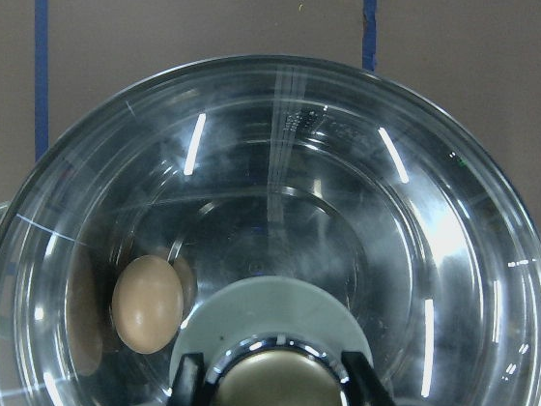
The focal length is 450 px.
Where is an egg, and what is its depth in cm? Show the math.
Pixel: (146, 302)
Opposite edges: (147, 255), (147, 353)
Span in pixels = 353 - 255 = 98 px
True span ≈ 5.7 cm
Depth = focal length * true span / span in pixels = 450 * 5.7 / 98 = 26.2 cm
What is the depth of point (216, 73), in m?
0.20
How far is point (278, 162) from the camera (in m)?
0.28
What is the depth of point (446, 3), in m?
0.33
